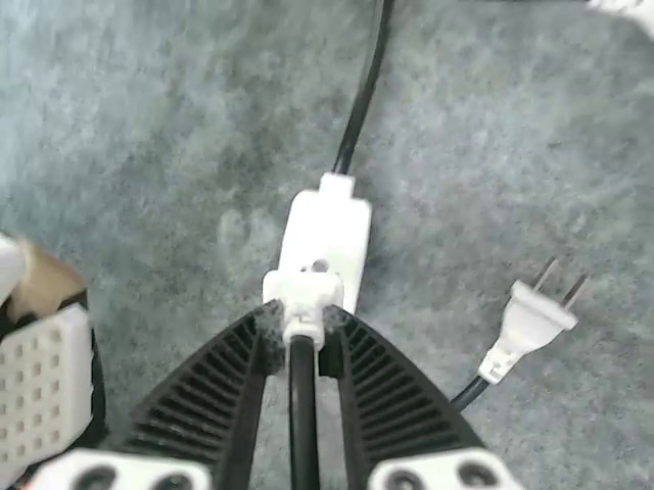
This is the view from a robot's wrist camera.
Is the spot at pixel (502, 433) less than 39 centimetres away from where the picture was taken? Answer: yes
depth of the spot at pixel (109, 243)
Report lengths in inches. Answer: I'd say 7 inches.
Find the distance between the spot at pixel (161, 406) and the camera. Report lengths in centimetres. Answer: 9 centimetres from the camera.
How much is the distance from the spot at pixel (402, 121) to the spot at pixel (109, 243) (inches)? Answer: 5 inches
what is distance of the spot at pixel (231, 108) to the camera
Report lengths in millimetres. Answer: 174 millimetres.
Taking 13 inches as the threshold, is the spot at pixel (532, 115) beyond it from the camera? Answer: no
